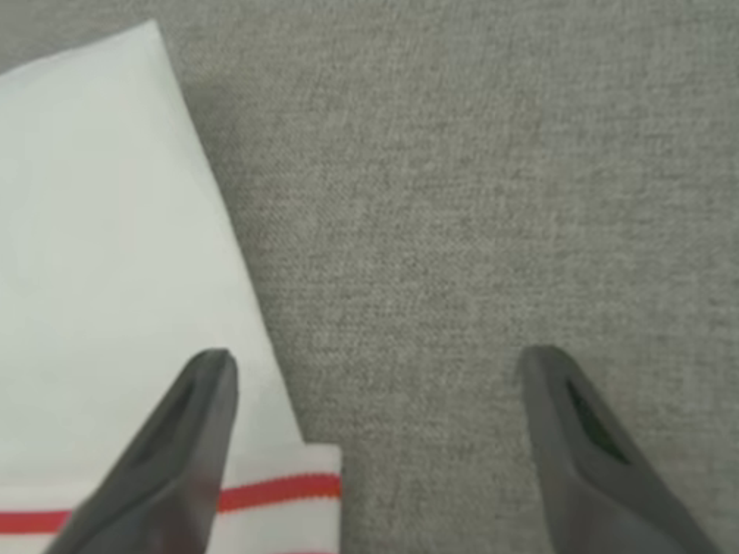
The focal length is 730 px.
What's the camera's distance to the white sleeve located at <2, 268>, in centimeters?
approximately 13cm
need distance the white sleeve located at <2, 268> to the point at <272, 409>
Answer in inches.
approximately 2in
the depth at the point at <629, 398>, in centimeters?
approximately 10cm
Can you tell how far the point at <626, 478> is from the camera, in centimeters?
approximately 8cm
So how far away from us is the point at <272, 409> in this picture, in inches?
approximately 4in
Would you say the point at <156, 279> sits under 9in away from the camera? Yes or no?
yes
